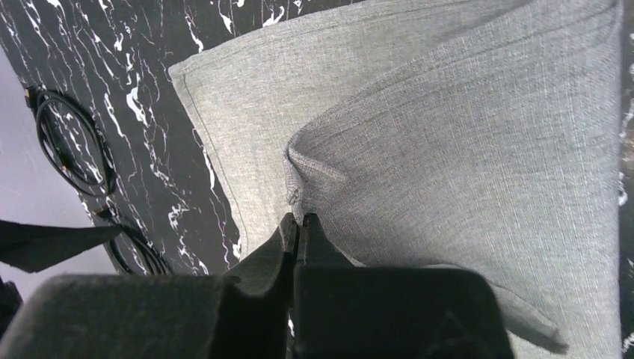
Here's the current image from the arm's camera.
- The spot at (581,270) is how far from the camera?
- 0.191 m, roughly.
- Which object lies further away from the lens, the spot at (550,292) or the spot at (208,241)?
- Farther: the spot at (208,241)
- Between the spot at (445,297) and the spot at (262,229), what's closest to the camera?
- The spot at (445,297) is in front.
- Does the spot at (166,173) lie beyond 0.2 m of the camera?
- yep
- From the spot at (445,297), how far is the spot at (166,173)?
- I get 0.395 m.
